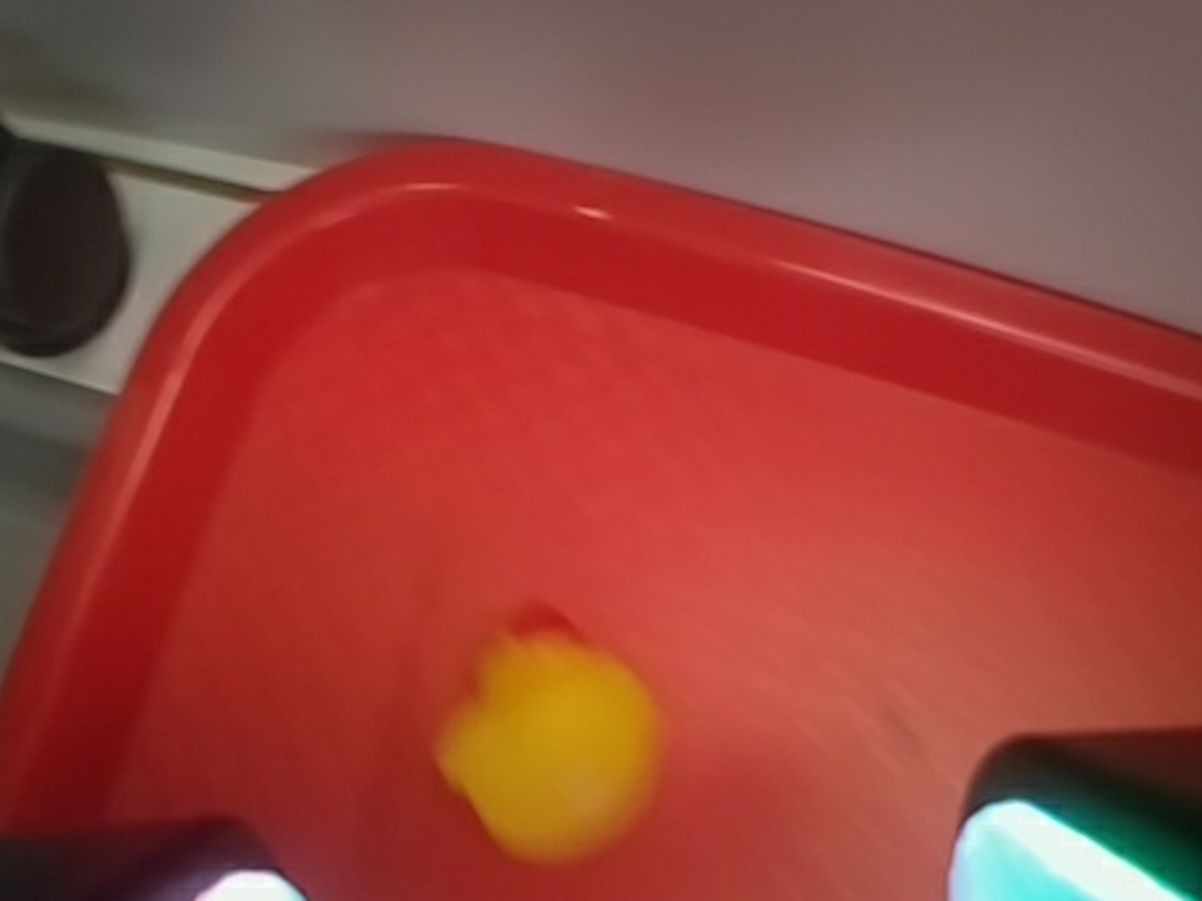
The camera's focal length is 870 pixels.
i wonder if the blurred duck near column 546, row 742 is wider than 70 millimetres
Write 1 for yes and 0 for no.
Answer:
0
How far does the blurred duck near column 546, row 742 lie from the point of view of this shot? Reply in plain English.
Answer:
It's roughly 129 millimetres from the lens.
